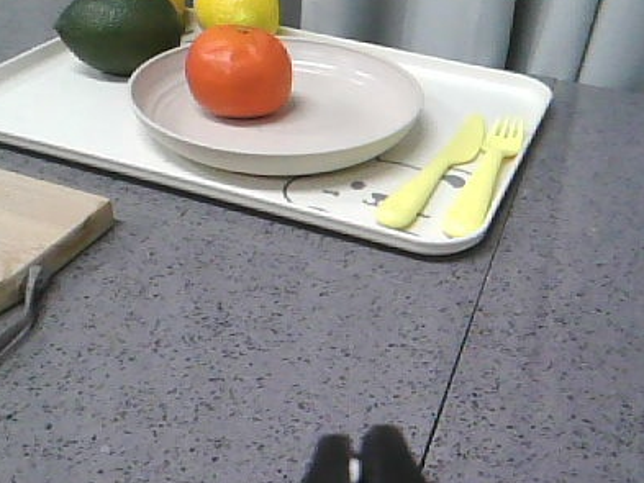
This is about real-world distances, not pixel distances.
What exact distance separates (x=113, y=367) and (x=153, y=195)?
153 millimetres

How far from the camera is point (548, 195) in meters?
0.509

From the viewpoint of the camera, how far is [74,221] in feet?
1.412

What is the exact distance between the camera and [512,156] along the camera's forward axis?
1.752 feet

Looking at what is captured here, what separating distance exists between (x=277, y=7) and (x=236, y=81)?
153 millimetres

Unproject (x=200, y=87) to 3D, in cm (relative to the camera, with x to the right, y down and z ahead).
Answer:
(-8.0, -10.1, 54.2)

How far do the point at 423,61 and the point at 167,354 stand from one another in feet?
1.261

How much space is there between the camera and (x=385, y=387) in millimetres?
357

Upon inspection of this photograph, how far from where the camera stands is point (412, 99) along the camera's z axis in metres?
0.563

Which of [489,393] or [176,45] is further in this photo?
[176,45]

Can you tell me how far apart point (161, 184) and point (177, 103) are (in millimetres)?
114

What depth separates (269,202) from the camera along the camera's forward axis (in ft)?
1.518

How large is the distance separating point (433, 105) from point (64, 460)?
39.4 centimetres

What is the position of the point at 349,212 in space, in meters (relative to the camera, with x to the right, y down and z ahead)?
(0.016, -0.017, 0.476)

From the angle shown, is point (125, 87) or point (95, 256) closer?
point (95, 256)

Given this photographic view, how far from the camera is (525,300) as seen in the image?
1.365 ft

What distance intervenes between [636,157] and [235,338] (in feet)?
1.090

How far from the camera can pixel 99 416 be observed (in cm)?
33.7

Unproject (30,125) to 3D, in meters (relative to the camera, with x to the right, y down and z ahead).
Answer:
(-0.194, -0.077, 0.552)

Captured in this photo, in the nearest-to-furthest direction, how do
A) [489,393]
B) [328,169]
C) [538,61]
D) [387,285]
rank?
[489,393], [387,285], [328,169], [538,61]

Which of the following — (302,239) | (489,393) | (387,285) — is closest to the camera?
(489,393)

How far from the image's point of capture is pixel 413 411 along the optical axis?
13.58 inches

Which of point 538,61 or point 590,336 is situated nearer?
point 590,336
